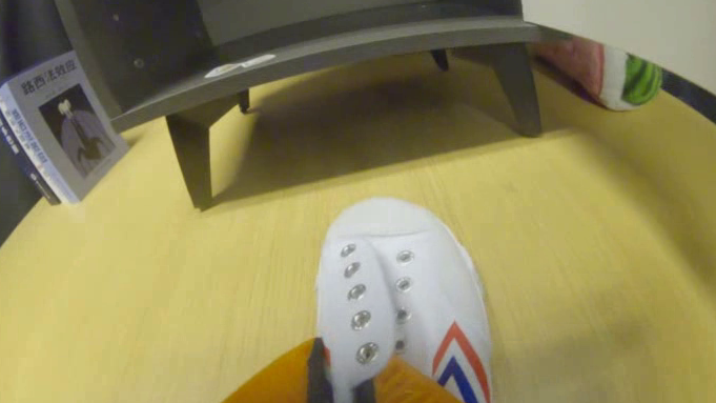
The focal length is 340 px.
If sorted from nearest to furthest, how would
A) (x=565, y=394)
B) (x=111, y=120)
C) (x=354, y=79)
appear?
(x=565, y=394) → (x=111, y=120) → (x=354, y=79)

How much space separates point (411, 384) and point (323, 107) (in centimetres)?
43.2

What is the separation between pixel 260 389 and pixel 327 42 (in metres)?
0.28

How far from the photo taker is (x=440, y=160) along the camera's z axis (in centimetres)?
32.3

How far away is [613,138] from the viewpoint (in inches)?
12.10

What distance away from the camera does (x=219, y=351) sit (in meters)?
0.20

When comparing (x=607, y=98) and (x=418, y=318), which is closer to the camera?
(x=418, y=318)

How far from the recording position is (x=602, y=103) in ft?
1.16

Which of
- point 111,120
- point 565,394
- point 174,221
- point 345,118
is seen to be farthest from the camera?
point 345,118

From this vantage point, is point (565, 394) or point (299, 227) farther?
point (299, 227)

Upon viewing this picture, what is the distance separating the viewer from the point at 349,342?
13.6 centimetres

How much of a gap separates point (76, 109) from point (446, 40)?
1.891 feet

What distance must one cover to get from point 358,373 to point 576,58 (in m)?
0.49

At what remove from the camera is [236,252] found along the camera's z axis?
27.5 centimetres

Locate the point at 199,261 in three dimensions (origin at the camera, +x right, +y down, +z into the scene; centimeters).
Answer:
(-13.8, 5.9, 27.3)

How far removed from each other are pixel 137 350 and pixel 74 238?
10.67 inches

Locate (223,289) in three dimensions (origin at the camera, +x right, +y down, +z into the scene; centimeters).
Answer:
(-10.4, 7.8, 24.5)

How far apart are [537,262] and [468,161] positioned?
0.456 feet

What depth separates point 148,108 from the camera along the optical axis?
231 millimetres

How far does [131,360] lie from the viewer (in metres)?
0.20

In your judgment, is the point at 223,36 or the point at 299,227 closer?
the point at 299,227

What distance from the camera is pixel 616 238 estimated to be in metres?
0.21

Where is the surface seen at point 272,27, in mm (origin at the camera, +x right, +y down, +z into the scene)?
(-130, -312, 464)
